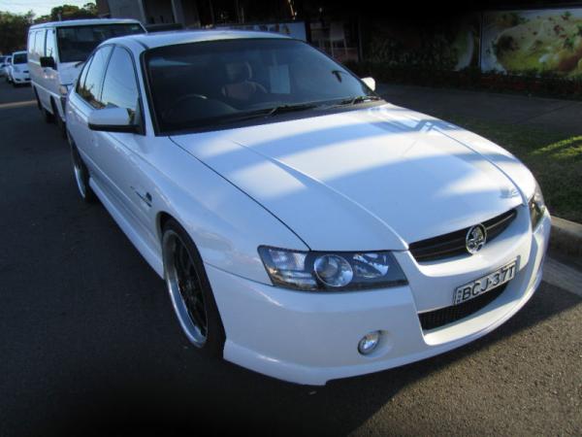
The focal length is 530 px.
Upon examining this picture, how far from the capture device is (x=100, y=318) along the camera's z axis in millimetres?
3451

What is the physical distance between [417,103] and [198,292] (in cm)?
690

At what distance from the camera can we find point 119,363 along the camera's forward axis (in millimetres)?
2967

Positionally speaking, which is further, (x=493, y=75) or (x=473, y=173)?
(x=493, y=75)

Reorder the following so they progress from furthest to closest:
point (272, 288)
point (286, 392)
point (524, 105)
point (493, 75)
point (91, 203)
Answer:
1. point (493, 75)
2. point (524, 105)
3. point (91, 203)
4. point (286, 392)
5. point (272, 288)

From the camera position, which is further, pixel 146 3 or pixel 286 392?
pixel 146 3

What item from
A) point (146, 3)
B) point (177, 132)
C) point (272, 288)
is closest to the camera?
point (272, 288)

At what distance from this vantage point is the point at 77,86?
5.51m

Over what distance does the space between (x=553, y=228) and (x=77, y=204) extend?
4.74 metres

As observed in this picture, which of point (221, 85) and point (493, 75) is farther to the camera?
point (493, 75)

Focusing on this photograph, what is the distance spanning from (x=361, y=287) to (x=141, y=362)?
1.48 metres

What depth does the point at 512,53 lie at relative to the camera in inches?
351

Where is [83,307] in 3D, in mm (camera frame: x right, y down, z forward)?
(-1420, 609, 3604)

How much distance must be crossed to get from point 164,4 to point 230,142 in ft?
96.2

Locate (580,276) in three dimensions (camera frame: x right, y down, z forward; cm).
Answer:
(194, 39, 351)

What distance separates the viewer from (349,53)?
13.2 metres

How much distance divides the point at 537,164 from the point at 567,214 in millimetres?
1121

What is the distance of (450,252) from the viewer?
2.34 meters

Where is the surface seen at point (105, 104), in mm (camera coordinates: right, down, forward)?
(-1516, -930, 4289)

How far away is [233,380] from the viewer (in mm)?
2760

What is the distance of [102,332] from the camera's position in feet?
10.8

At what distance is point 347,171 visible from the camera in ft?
8.79

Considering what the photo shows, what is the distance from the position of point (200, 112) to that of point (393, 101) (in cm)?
644
